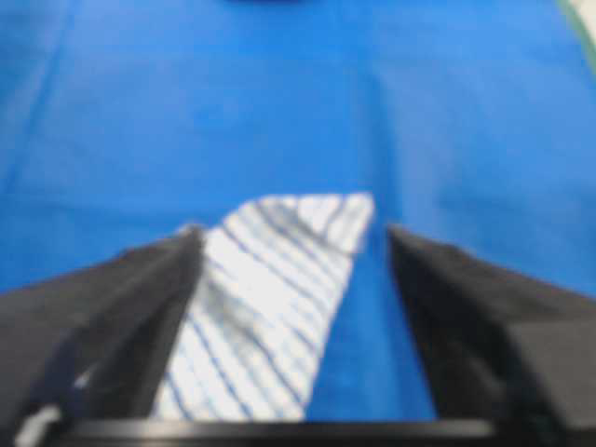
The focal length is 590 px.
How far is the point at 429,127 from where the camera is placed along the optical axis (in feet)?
1.827

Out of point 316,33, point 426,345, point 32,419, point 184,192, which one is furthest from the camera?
point 316,33

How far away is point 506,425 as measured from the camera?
0.092 m

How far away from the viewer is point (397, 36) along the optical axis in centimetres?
66.2

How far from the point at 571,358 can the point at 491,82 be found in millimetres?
572

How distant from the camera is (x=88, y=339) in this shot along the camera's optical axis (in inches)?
3.85

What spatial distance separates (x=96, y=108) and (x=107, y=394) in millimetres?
474

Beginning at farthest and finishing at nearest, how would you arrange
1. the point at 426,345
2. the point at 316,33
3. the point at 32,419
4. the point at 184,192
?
the point at 316,33 > the point at 184,192 > the point at 426,345 > the point at 32,419

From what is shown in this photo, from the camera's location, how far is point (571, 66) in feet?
2.081

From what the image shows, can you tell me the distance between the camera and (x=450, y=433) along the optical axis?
11.5 cm

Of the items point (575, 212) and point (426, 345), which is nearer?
point (426, 345)

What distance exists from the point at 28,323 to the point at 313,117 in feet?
1.582

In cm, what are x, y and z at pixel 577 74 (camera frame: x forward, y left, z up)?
(62.6, -30.9, 15.4)

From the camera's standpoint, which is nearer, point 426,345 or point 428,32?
point 426,345

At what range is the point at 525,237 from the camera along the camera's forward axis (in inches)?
18.40

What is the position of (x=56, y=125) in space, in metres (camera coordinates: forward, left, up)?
(0.538, 0.210, 0.085)

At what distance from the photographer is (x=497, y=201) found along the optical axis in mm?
493

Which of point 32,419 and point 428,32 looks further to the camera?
point 428,32

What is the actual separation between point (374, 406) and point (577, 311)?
290 mm

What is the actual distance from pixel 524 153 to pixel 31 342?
0.519 m

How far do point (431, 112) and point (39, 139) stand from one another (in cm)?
36.4

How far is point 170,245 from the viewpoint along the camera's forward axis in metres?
0.144

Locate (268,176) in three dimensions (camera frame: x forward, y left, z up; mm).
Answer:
(502, 16, 36)
